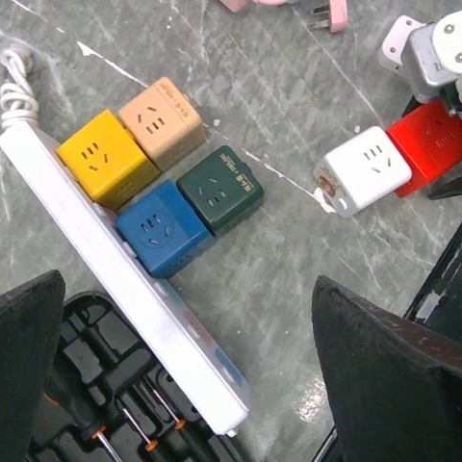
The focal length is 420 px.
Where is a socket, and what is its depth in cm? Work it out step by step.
Position in the image: (162, 119)
Edge pixels: (141, 92), (187, 153)
Size in the image = √((187 - 141)² + (153 - 92)²) = 76 px
Actual size ≈ 6.9 cm
Distance = focal length × actual size / size in the image = 420 × 6.9 / 76 = 38.1 cm
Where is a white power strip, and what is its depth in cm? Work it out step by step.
Position in the image: (201, 370)
Edge pixels: (14, 125), (241, 421)
Size in the image = √((241 - 14)² + (421 - 125)²) = 373 px
Actual size ≈ 29.6 cm
Distance = focal length × actual size / size in the image = 420 × 29.6 / 373 = 33.3 cm
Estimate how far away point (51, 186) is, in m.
0.335
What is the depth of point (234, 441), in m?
0.373
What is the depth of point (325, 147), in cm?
41.8
